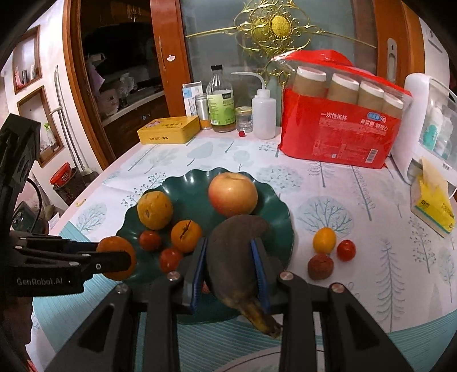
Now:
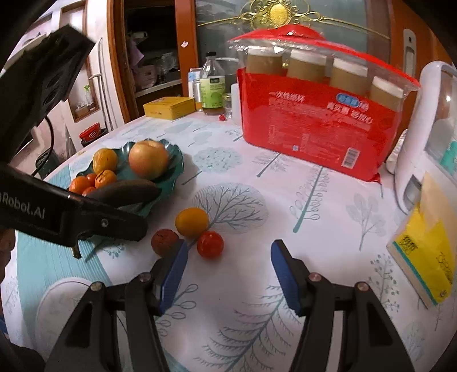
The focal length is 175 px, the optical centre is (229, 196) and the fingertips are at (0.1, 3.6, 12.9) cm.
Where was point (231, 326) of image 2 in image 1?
[380, 291]
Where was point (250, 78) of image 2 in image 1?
[303, 100]
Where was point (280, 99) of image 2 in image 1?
[329, 119]
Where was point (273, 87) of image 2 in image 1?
[324, 109]
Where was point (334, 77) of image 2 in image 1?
[364, 99]
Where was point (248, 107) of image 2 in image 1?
[296, 126]
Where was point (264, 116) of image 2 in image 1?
[312, 133]
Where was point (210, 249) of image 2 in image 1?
[353, 252]
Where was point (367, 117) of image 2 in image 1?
[385, 126]
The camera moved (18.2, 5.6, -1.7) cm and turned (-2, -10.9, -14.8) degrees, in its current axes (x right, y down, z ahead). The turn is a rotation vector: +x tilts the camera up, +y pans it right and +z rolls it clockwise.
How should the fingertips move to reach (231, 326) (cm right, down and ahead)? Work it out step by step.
Match in image 1: (380, 291)
Lens distortion: too large to triangulate
Estimated depth ≈ 12.3 cm
Right of the camera ≈ 0.2 cm
Down from the camera ≈ 11.4 cm
From the fingertips = (right, down, depth) − fingertips = (0.2, 11.4, 12.3) − (0.1, 3.6, 12.9) = (0.1, 7.8, -0.6) cm
Between the fingers? no
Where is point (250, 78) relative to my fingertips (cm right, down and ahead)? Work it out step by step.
Match in image 1: (303, 100)
Lens distortion: too large to triangulate
Estimated depth ≈ 22.8 cm
Right of the camera ≈ 3.3 cm
Down from the camera ≈ -18.6 cm
From the fingertips = (right, down, depth) − fingertips = (3.3, -18.6, 22.8) − (0.1, 3.6, 12.9) = (3.2, -22.2, 9.9) cm
Between the fingers? no
